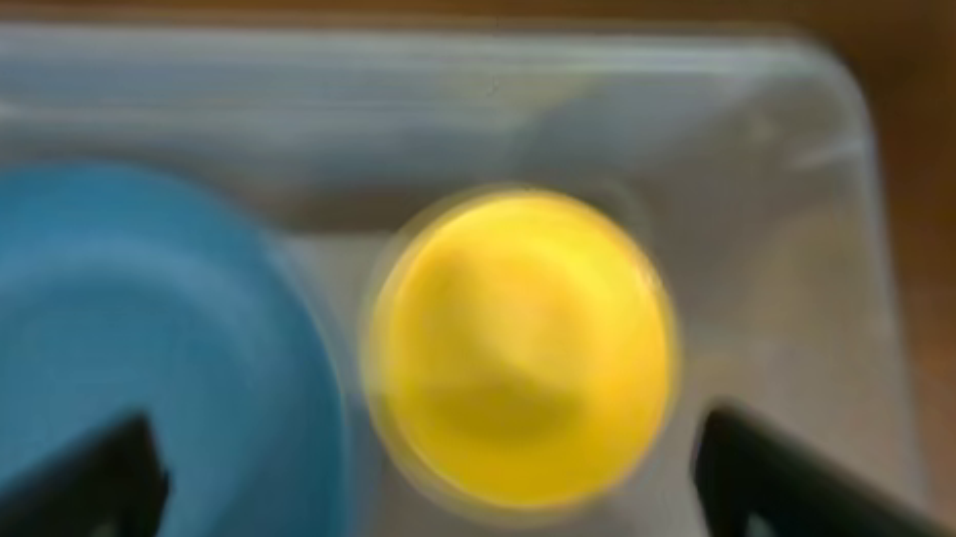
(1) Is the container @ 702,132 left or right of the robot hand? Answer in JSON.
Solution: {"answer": "right"}
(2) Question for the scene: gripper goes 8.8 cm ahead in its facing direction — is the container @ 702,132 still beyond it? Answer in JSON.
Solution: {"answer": true}
